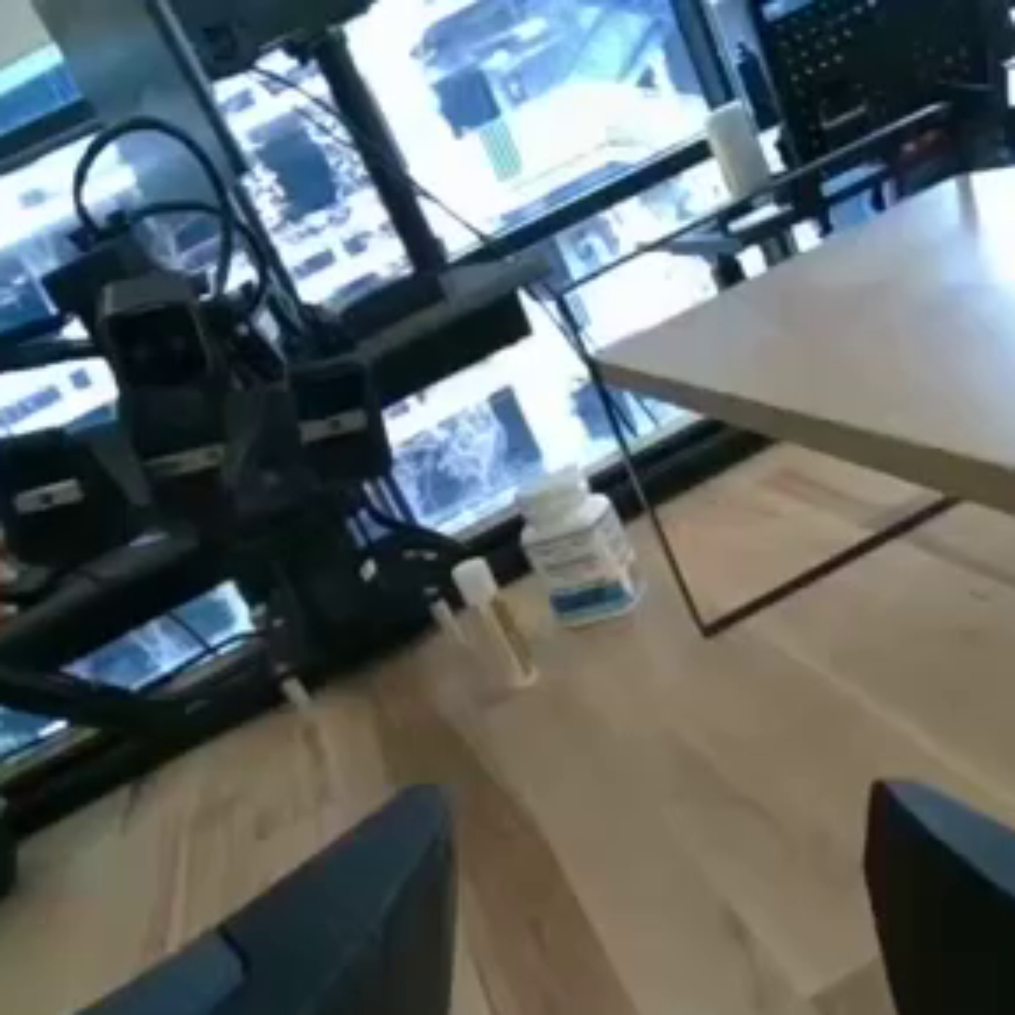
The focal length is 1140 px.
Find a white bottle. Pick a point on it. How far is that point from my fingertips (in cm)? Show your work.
Where the fingertips would meet: at (685, 827), depth ≈ 10.9 cm
White bottle: at (575, 537), depth ≈ 61.4 cm
Ahead = object depth − fingertip depth = 61.4 − 10.9 = 50.5 cm
Right of the fingertips ≈ -1.1 cm
Down from the fingertips ≈ -7.1 cm
Distance = √(ahead² + right² + down²) = √(50.5² + (-1.1)² + (-7.1)²) = 51.0 cm
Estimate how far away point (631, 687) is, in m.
0.544
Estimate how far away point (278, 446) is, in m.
0.559
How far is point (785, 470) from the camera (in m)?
0.716
